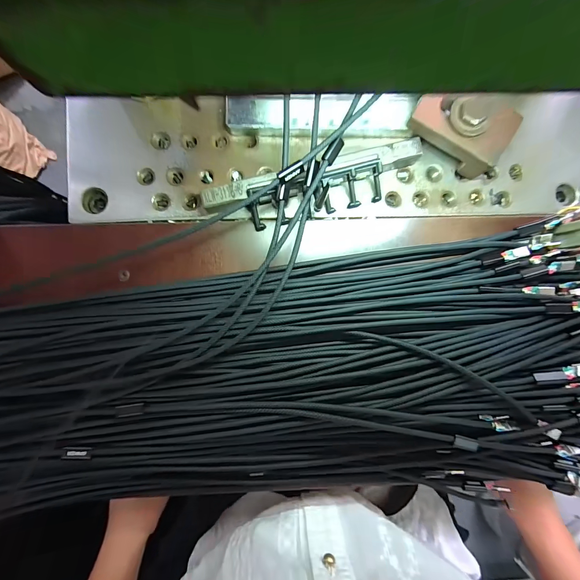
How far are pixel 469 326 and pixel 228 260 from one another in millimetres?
198

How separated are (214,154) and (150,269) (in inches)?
4.36

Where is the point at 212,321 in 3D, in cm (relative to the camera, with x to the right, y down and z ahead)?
(-5.6, 2.3, 21.2)

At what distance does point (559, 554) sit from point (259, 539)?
29.2 cm

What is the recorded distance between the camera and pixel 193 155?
0.248 metres

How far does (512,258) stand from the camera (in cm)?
24.0

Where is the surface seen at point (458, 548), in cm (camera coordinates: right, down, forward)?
(18.8, 28.9, 32.7)

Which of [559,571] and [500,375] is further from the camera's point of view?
[559,571]

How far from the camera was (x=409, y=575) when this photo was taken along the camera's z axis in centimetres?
21.2

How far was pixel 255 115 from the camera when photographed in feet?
0.779

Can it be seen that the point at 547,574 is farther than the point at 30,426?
Yes

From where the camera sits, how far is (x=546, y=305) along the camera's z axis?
0.229 meters

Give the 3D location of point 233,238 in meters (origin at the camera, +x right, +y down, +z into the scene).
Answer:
(-0.048, -0.043, 0.246)

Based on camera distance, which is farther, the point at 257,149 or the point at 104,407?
the point at 257,149

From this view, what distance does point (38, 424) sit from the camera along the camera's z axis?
20.0 cm

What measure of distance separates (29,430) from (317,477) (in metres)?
0.216

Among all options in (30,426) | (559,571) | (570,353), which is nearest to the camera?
(30,426)

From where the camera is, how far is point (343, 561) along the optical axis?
0.714ft

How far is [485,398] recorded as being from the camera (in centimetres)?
21.5

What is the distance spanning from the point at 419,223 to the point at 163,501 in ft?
1.288

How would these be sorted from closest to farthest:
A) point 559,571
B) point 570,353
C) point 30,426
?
point 30,426
point 570,353
point 559,571

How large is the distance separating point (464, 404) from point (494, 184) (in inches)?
7.34

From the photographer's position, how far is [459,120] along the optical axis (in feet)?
0.728
